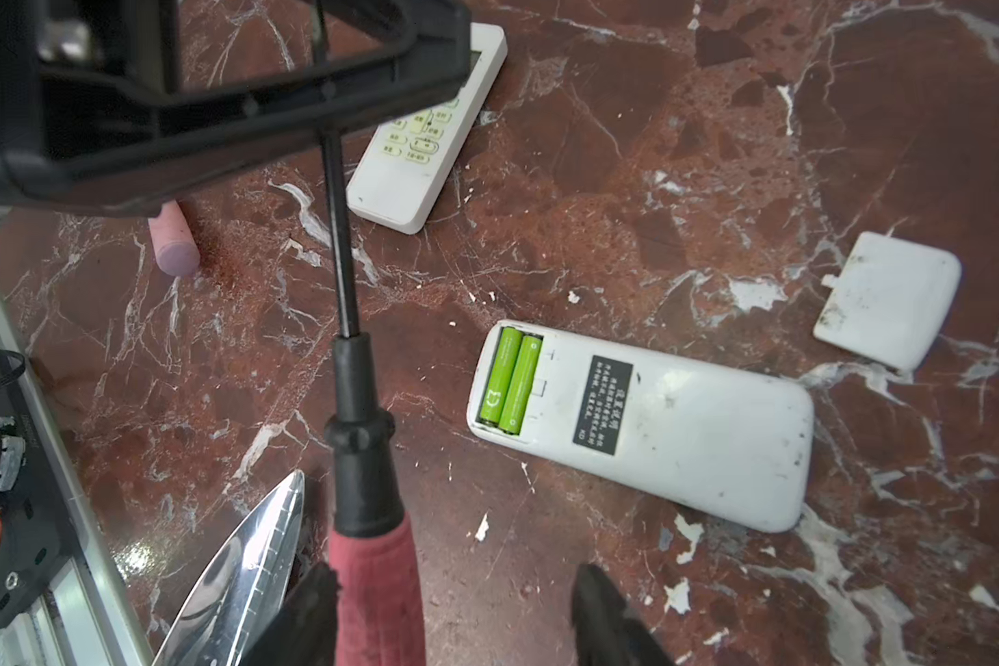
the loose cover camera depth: 18.5 centimetres
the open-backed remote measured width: 5.3 centimetres
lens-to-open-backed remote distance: 18.6 centimetres
